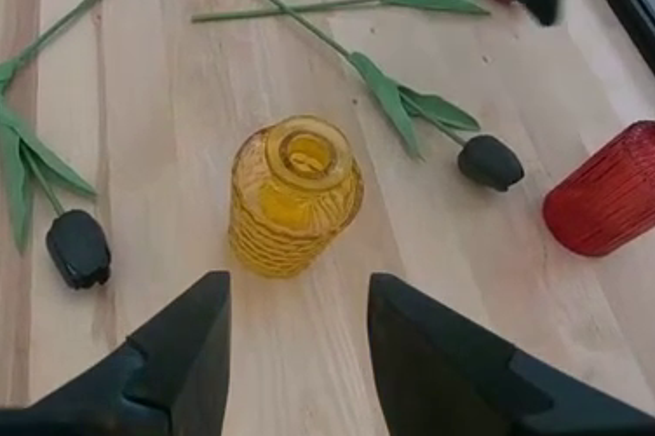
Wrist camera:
Q1. If the image is cropped to the columns between its right edge and the yellow vase @ (295,171)'s center, is the red vase @ (648,175)'s center inside the crop?
A1. yes

Q2. Explaining to a person looking back at the camera: is the red vase @ (648,175) on their right or left relative to the yellow vase @ (295,171)?
A2. left

